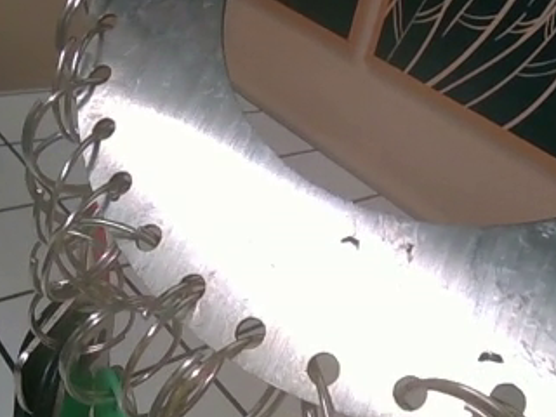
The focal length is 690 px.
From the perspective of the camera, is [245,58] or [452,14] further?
[245,58]

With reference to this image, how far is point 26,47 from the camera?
0.79 meters

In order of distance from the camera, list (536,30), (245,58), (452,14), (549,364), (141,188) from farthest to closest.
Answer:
(245,58) → (452,14) → (536,30) → (141,188) → (549,364)

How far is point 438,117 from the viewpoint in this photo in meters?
0.68

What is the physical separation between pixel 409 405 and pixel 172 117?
5.7 cm

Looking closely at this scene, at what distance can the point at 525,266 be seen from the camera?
0.275 ft

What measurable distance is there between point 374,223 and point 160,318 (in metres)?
0.03

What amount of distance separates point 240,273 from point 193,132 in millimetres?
25

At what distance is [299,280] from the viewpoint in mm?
93

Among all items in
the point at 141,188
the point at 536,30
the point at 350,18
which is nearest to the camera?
the point at 141,188

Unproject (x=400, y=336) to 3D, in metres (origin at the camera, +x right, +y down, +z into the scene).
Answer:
(0.016, 0.016, 0.086)

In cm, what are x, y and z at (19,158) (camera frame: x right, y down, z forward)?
(-22.5, -4.3, 61.5)

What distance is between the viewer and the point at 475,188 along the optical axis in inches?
26.05

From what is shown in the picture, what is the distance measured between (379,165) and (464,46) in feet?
0.54

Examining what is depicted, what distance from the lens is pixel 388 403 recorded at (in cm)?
8.4

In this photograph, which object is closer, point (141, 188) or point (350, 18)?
point (141, 188)

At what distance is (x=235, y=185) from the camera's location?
101mm

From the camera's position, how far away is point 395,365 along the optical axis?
85 millimetres

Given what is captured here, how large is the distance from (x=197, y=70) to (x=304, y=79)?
2.359ft

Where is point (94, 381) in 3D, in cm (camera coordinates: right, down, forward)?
(-3.1, 3.0, 12.0)

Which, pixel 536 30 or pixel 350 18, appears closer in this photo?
pixel 536 30

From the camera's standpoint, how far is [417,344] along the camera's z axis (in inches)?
3.35
